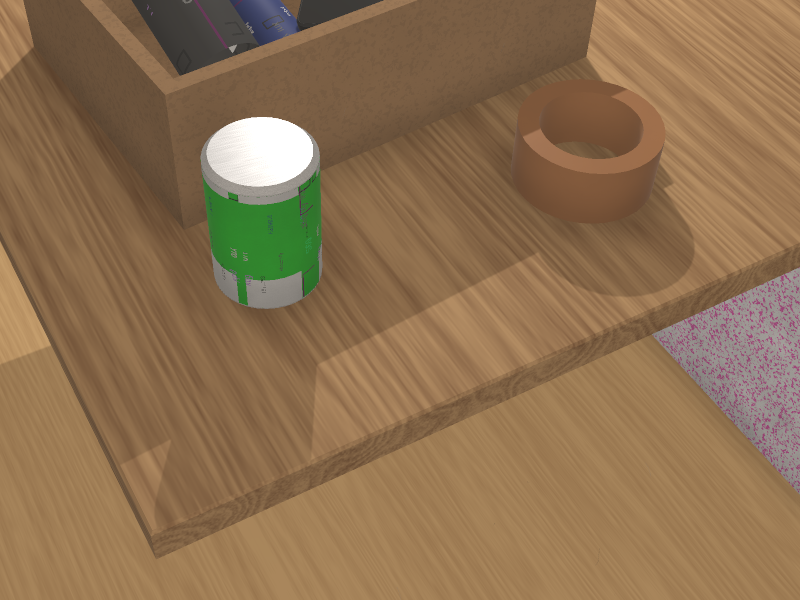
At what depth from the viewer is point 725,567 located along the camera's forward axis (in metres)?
1.39

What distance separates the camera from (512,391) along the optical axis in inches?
30.88

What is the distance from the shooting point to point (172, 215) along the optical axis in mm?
855

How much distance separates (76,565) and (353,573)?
319 millimetres

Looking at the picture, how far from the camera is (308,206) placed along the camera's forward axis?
746mm

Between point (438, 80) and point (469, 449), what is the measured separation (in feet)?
2.26

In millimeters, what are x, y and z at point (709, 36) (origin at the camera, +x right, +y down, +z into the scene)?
(267, -227, 1027)

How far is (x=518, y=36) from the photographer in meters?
0.93

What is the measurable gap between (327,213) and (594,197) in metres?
0.19

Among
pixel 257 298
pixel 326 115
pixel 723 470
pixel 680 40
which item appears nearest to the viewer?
pixel 257 298

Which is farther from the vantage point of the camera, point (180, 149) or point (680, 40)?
point (680, 40)

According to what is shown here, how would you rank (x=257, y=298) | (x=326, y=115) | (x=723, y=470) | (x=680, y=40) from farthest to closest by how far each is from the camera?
1. (x=723, y=470)
2. (x=680, y=40)
3. (x=326, y=115)
4. (x=257, y=298)

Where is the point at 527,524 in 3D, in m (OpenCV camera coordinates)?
(0.153, 0.269, 1.424)

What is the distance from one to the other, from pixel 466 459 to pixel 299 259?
2.504 ft

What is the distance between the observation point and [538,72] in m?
0.98

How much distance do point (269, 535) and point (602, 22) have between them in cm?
71.6

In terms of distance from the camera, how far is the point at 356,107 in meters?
0.87

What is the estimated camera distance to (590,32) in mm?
983

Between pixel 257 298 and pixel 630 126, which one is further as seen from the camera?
pixel 630 126

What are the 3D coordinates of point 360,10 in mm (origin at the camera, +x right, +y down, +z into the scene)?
(-27, -201, 827)

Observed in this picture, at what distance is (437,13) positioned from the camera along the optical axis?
0.86 m

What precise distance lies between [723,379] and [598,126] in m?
0.70
